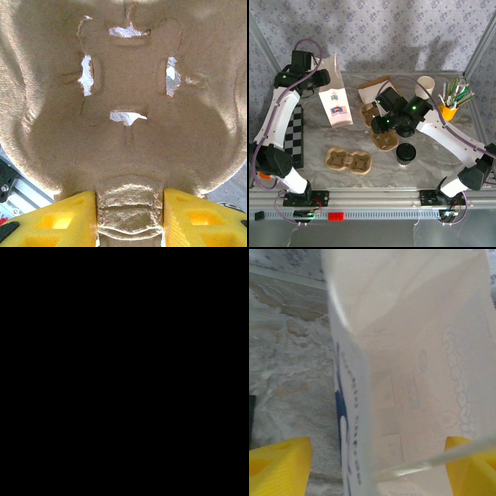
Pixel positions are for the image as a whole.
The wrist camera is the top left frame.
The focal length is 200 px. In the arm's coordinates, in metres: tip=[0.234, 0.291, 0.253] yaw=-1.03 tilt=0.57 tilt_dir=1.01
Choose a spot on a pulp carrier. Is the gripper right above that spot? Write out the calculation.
Pulp carrier: pixel (127, 103)
Going straight down, the gripper lands at: (130, 199)
Gap right in the picture: about -0.004 m
Gap up in the picture: about 0.046 m
Picture right, in the arm's axes = (cos(yaw), sin(yaw)) = (cos(-1.03), sin(-1.03)) = (0.515, -0.857)
Picture up, in the arm's axes = (-sin(yaw), cos(yaw)) = (0.857, 0.515)
Move = gap right * picture right + gap up * picture up = -0.004 * (0.515, -0.857) + 0.046 * (0.857, 0.515) = (0.037, 0.027) m
Goal = tip + move = (0.234, 0.291) + (0.037, 0.027) = (0.271, 0.318) m
Distance to move = sqrt(0.037^2 + 0.027^2) = 0.046 m
Lined up (within 0.02 m)? 0.046 >= 0.02, so no
